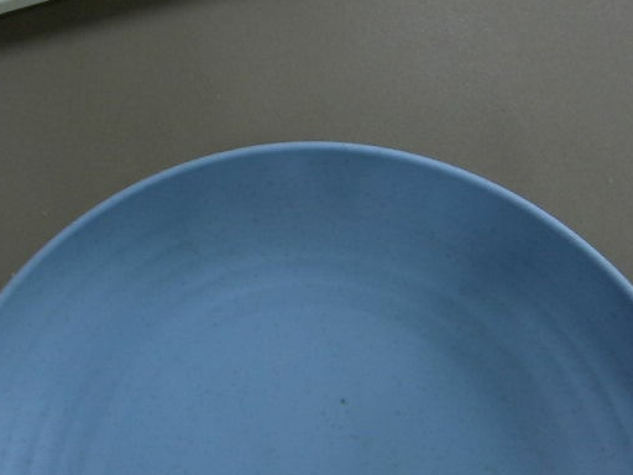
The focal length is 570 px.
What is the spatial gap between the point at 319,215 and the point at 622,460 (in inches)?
4.33

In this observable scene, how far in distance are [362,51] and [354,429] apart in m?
0.128

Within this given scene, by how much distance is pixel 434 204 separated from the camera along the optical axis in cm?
16.8

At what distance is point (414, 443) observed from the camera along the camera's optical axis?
0.176 m

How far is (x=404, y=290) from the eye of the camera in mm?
182

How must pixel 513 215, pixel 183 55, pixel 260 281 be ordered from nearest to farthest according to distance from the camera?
pixel 513 215
pixel 260 281
pixel 183 55

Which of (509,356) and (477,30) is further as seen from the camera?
(477,30)

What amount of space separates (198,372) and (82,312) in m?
0.041

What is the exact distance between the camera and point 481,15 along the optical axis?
0.664 ft

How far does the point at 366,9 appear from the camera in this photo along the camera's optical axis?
0.206m

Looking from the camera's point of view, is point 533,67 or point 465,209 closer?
point 465,209

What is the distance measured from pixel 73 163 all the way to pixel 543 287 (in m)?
0.162

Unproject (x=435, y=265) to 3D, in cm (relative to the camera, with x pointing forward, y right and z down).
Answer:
(17.7, 3.7, 0.9)

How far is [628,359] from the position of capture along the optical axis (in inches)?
6.22

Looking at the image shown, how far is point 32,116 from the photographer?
0.208m

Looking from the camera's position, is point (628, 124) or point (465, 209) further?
point (628, 124)

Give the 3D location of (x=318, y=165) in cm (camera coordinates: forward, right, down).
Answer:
(16.9, 0.1, -2.1)

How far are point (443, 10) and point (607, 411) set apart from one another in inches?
5.54

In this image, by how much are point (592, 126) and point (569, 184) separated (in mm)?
22

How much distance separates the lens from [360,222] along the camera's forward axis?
177 mm

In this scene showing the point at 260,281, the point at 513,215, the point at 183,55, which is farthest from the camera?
the point at 183,55

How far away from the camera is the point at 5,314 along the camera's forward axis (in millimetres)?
163

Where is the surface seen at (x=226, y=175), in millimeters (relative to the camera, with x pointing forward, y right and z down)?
(170, -27, -19)
